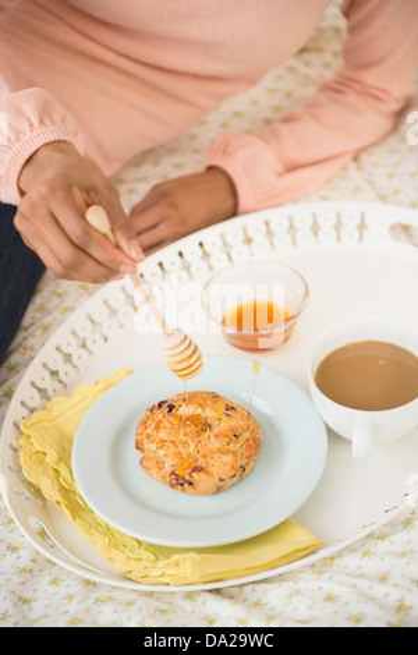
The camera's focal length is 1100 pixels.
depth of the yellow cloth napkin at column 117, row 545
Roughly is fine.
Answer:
32 inches
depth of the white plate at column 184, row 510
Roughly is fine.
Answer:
32 inches
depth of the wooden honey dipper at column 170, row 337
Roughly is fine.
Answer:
33 inches
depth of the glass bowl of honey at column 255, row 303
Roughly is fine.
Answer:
39 inches
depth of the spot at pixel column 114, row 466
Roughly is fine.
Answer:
34 inches
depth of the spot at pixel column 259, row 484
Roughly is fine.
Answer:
33 inches
